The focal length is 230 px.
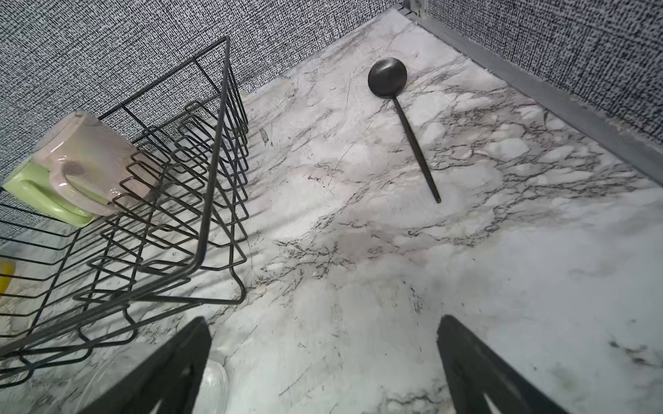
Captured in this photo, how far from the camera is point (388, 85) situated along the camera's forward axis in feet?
0.987

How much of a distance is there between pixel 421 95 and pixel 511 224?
178mm

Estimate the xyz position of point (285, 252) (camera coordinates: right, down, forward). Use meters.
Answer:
(-0.041, 0.052, 0.252)

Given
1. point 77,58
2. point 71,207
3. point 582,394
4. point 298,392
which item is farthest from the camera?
point 77,58

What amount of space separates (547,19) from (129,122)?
2.244ft

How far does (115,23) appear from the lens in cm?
36.6

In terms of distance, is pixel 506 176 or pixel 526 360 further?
pixel 506 176

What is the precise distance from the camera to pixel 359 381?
172 millimetres

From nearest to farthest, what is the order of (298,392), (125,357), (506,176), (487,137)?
(298,392), (506,176), (487,137), (125,357)

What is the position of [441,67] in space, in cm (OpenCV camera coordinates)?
(15.4, -16.3, 30.1)

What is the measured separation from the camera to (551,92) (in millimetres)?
268

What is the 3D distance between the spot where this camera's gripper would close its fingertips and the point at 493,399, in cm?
5.6

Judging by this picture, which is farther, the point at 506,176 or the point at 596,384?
the point at 506,176

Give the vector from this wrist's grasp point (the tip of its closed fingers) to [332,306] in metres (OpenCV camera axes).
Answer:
(0.007, 0.037, 0.110)

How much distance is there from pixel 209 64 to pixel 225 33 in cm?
6.0

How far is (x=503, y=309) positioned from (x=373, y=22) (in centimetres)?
45.8

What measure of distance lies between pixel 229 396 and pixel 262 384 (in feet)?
0.111

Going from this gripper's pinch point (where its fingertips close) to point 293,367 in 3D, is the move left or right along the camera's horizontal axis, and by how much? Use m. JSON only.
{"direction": "left", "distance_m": 0.026}

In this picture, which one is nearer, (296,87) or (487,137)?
(487,137)

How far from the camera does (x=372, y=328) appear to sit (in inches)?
7.30

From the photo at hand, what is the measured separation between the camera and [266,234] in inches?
10.83

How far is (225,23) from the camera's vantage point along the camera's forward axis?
0.390m

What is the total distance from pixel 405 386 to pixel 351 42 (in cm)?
46.8

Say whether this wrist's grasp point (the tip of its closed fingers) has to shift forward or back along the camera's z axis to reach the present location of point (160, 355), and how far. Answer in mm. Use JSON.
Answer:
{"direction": "back", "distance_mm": 23}

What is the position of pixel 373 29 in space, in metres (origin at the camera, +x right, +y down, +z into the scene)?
(0.090, -0.285, 0.412)

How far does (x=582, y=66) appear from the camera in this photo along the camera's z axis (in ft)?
0.801

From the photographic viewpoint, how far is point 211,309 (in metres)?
0.253
